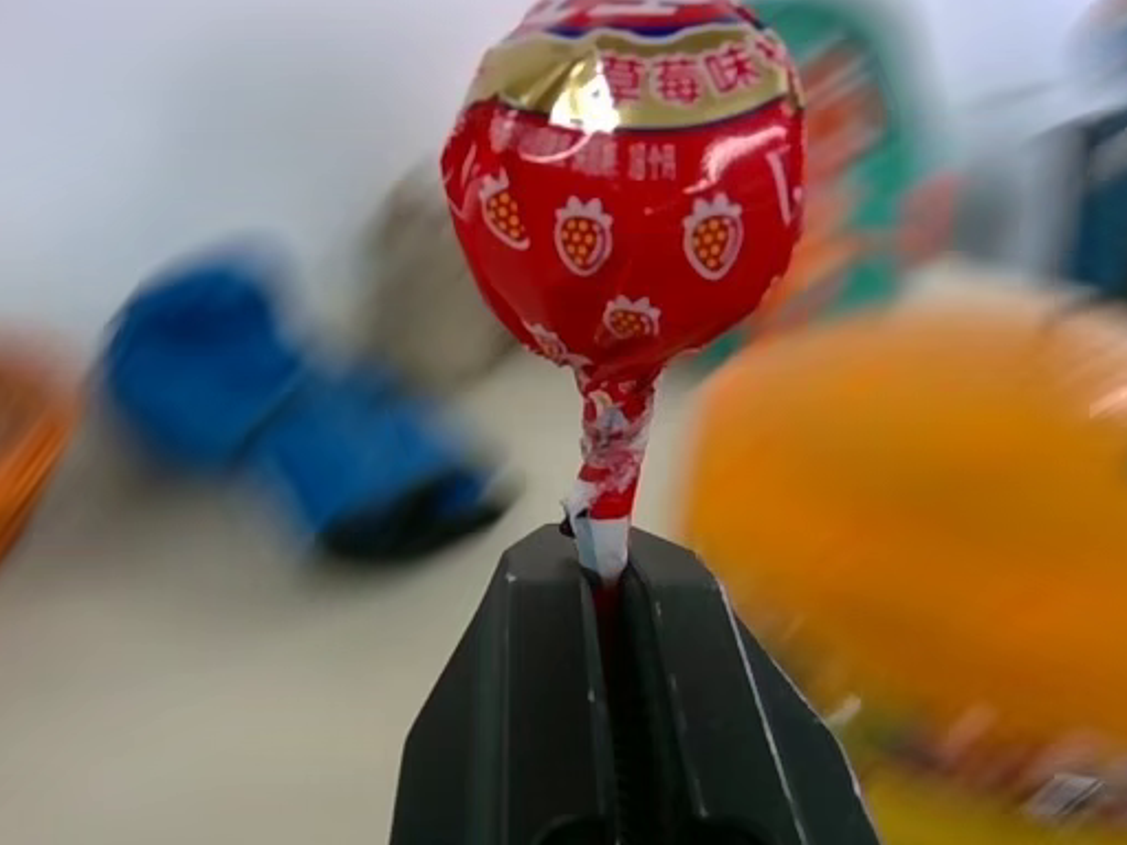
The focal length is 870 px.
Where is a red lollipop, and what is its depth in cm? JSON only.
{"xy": [624, 177], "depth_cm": 7.4}
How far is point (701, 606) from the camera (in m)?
0.075
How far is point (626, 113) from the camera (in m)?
0.075
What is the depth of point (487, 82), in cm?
8.3
